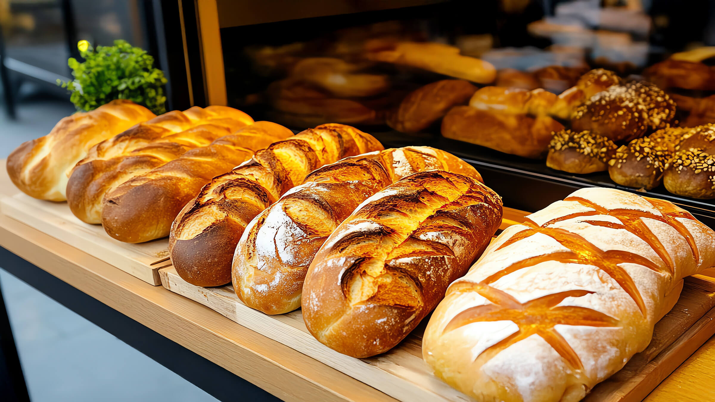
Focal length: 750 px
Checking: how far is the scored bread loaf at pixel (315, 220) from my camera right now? Approximately 67.2 cm
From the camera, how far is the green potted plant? Approximately 113.0 cm
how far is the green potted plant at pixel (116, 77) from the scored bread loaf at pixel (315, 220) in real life Approximately 59.7 cm
